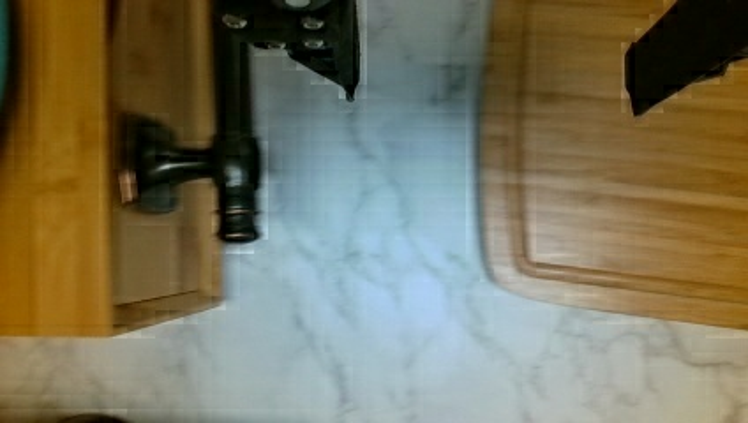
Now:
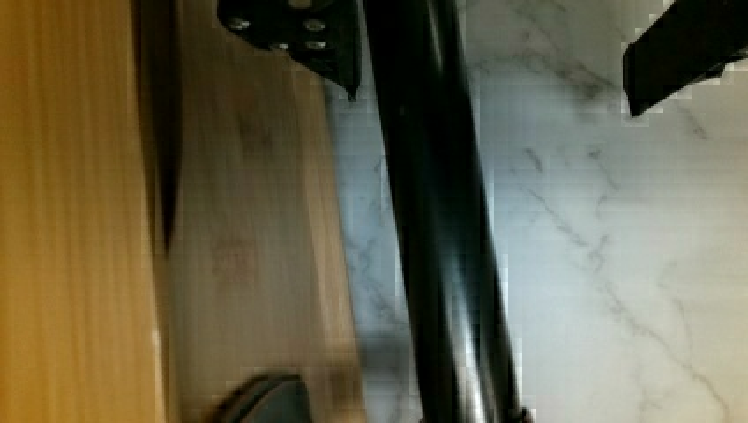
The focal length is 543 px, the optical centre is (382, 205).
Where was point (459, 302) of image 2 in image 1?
[233, 86]
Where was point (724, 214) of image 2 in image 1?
[418, 99]
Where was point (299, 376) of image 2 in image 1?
[174, 131]
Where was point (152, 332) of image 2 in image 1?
[105, 58]
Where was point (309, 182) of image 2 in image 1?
[199, 51]
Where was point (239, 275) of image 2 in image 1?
[146, 70]
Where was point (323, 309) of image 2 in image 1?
[199, 118]
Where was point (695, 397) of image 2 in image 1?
[389, 191]
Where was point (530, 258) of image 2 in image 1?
[319, 113]
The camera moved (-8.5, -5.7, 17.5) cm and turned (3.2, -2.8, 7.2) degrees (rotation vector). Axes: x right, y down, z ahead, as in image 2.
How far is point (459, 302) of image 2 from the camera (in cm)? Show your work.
Same point in image 1: (233, 86)
Lens distortion: small
Without the rotation = (233, 86) rotated by (-3.2, 2.8, -7.2) degrees = (251, 136)
Disparity in x = 251 − 459 = -208 px
Pixels from centre = 251 − 382 = -131 px
Depth = (focal length × move right − pixels from centre × move ahead) ÷ disparity = (543 × (-8.5) − (-131) × 17.5) ÷ (-208) = (-4615.5 − (-2292.5)) ÷ (-208) = -2323 ÷ (-208) = 11.2 cm
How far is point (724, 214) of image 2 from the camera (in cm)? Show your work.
Same point in image 1: (418, 99)
Lens distortion: small
Without the rotation = (418, 99) rotated by (-3.2, 2.8, -7.2) degrees = (433, 124)
Disparity in x = 433 − 724 = -291 px
Pixels from centre = 433 − 382 = 51 px
Depth = (focal length × move right − pixels from centre × move ahead) ÷ disparity = (543 × (-8.5) − 51 × 17.5) ÷ (-291) = (-4615.5 − 892.5) ÷ (-291) = -5508 ÷ (-291) = 18.9 cm
